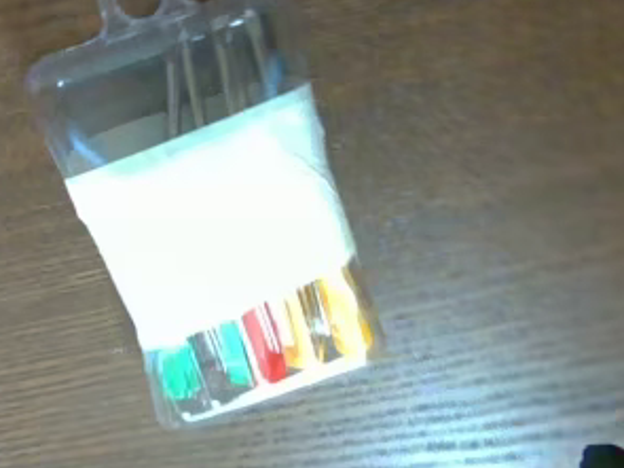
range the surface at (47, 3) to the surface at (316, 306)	0.115 metres
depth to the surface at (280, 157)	0.172 metres
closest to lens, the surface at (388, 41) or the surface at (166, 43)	the surface at (166, 43)
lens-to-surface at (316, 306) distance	0.191 metres
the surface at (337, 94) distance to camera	0.205 metres
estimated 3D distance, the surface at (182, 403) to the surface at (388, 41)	0.120 metres
